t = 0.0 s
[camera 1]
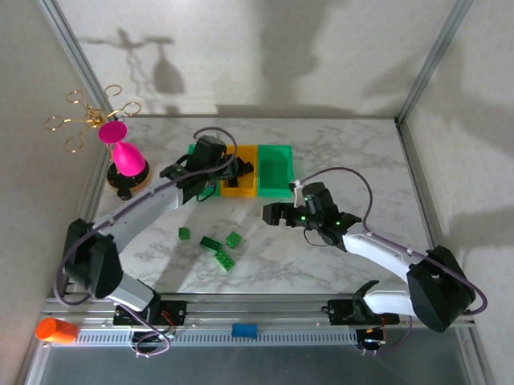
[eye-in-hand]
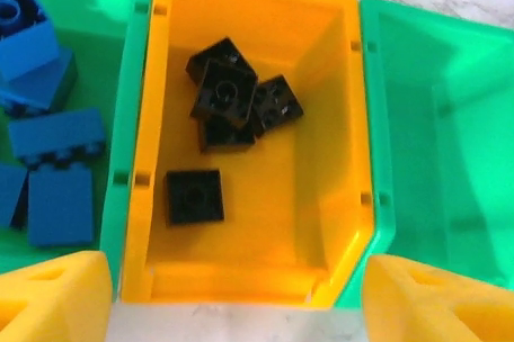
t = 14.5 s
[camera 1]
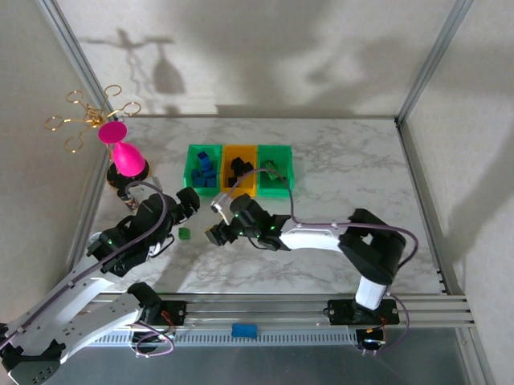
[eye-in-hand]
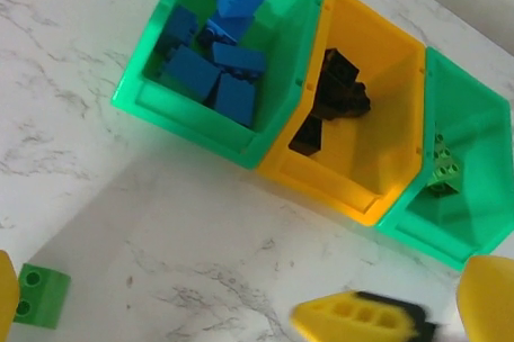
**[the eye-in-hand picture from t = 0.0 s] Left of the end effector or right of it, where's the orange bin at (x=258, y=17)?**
right

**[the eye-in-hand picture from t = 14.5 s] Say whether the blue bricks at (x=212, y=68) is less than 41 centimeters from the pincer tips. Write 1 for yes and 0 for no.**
1

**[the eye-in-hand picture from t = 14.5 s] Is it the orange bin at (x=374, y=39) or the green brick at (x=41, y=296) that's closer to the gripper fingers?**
The green brick is the nearer one.

